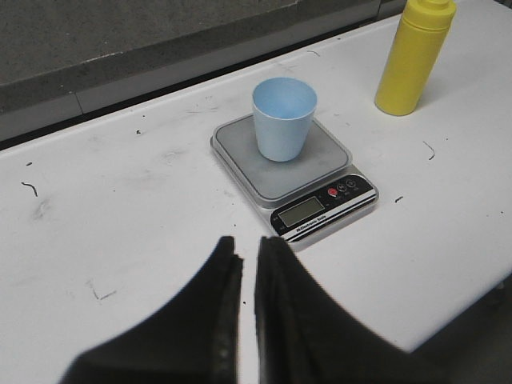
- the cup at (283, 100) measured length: 10 cm
